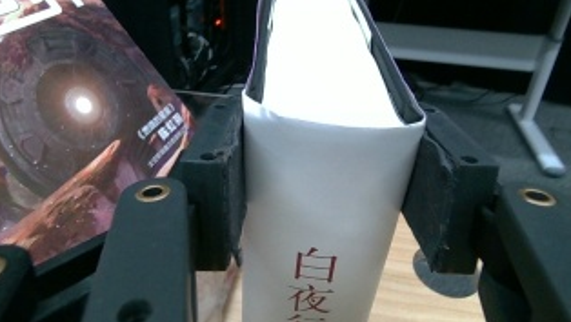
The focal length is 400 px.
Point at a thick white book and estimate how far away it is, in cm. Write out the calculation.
Position in the image: (346, 159)
Endpoints: (246, 152), (415, 152)
Span in pixels = 415 − 246 = 169 px
True span ≈ 3.7 cm
Distance from the camera = focal length × true span / span in pixels = 400 × 3.7 / 169 = 8.8 cm
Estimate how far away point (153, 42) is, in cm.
142.6
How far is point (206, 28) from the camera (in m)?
1.83
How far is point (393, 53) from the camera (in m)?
1.71
